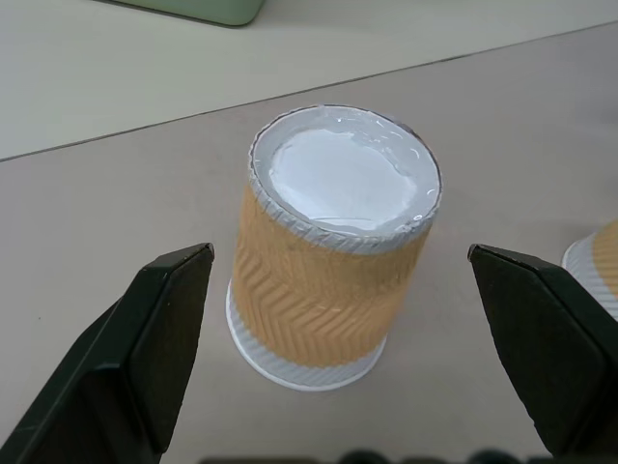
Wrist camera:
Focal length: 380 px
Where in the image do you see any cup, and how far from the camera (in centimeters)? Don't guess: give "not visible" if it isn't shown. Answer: (334,260), 10.8 centimeters
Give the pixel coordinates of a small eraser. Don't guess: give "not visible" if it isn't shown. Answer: not visible
